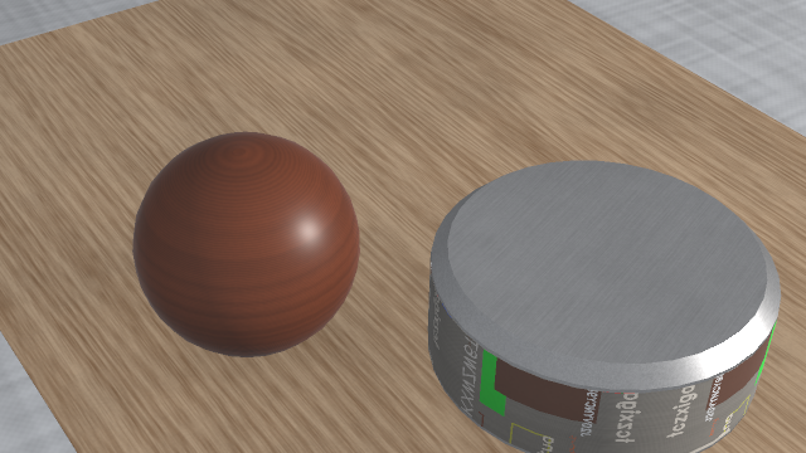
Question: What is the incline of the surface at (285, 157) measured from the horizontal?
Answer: 23°.

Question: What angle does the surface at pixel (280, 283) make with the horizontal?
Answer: 75°.

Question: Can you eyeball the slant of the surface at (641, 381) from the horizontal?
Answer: 45°.

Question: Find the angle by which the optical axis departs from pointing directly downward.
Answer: 52°.

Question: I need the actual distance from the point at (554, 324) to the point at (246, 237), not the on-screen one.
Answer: 7.3 cm.

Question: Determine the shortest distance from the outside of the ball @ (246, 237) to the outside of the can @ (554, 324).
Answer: 1.8 cm.

